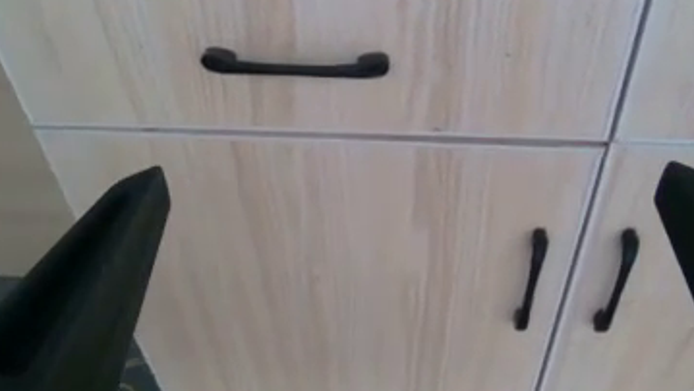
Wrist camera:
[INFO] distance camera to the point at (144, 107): 47 cm
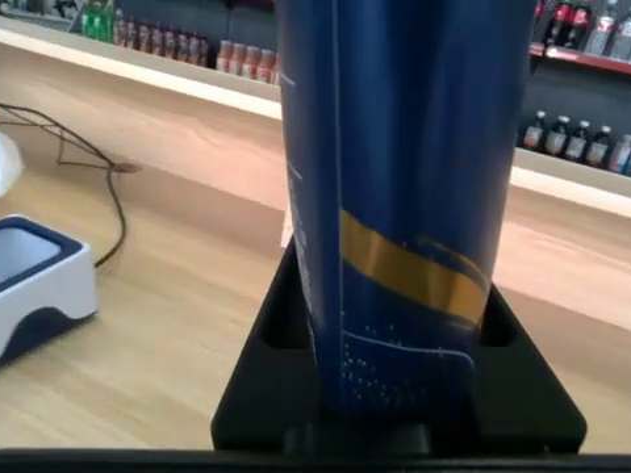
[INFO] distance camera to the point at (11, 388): 29 cm
